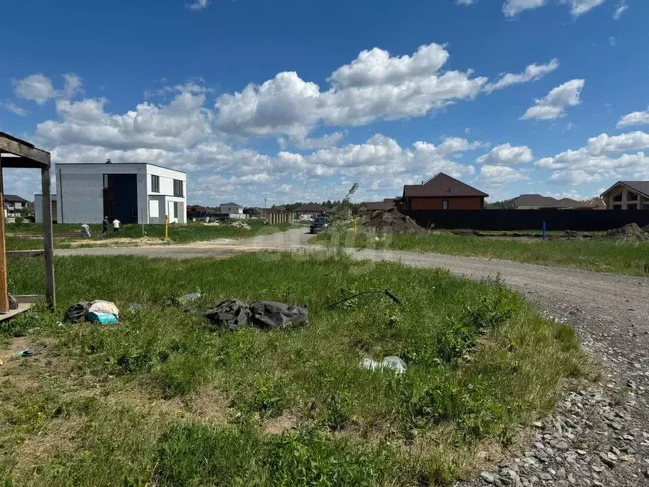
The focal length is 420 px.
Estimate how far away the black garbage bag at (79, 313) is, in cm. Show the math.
Edges: (64, 312), (88, 312)
Actual size ≈ 31.6 cm
Size in pixels = 88 − 64 = 24 px
Depth = focal length × actual size ÷ size in pixels = 420 × 31.6 ÷ 24 = 553.0 cm
